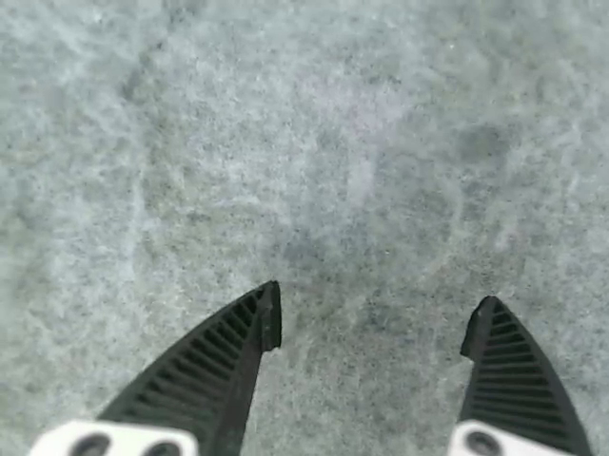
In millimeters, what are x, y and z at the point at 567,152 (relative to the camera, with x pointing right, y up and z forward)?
(92, 25, 149)

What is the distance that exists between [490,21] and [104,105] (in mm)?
130

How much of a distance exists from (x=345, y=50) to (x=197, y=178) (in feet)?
0.21

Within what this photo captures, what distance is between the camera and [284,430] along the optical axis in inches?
5.66

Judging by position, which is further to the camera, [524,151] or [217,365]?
[524,151]

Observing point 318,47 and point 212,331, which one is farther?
point 318,47

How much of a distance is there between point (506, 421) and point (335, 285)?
0.229 ft

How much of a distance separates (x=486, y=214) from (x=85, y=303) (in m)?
0.14

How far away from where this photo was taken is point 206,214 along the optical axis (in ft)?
0.46

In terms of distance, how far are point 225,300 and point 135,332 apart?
0.100 feet

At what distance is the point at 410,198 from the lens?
14.5 cm

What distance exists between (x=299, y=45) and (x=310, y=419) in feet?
0.41

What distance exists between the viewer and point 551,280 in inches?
5.90

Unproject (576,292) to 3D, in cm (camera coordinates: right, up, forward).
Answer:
(9.6, -2.4, 15.1)

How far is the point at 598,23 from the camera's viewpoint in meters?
0.15

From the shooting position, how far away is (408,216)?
0.14m

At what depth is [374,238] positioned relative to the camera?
0.14 metres

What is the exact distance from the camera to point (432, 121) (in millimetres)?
144

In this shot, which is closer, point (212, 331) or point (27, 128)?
point (212, 331)

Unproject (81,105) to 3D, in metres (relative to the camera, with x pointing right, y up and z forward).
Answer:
(-0.069, 0.037, 0.136)

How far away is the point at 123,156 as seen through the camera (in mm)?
138
